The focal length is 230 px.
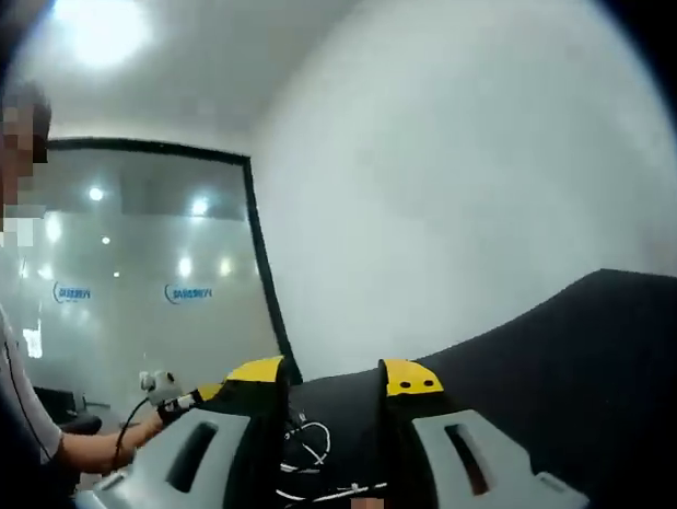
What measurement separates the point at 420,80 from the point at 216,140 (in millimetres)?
1470

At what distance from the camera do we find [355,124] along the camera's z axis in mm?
832

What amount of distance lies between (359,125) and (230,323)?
1069 mm

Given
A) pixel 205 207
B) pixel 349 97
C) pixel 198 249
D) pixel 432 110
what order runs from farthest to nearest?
pixel 205 207, pixel 198 249, pixel 349 97, pixel 432 110

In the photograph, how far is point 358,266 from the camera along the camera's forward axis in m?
0.821

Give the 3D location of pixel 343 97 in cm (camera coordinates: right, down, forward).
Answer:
(2.7, -71.6, 88.5)

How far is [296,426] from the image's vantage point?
32.8 cm

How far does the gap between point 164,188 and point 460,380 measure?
1.559 metres

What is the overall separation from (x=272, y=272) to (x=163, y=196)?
0.813m

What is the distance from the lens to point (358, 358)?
808 millimetres

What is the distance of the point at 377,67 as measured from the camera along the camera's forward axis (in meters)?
0.739

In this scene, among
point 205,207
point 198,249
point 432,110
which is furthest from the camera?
point 205,207

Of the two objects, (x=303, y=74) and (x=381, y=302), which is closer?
(x=381, y=302)

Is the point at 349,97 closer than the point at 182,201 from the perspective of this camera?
Yes

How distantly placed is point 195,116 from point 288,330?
153.5 centimetres

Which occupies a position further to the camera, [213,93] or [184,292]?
[213,93]

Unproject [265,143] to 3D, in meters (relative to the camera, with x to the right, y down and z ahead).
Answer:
(-0.503, -0.762, 1.412)

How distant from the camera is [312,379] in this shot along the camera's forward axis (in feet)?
3.294

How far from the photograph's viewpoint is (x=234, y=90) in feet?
3.817

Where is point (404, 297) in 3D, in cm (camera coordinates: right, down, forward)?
(20.2, 13.1, 68.5)

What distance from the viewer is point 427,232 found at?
2.080ft

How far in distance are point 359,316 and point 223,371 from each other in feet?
2.231

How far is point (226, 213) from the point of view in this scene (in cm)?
129.5
